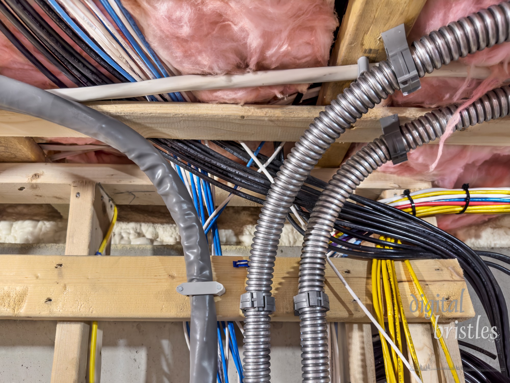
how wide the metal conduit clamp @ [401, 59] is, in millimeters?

29

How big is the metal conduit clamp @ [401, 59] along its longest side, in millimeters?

86

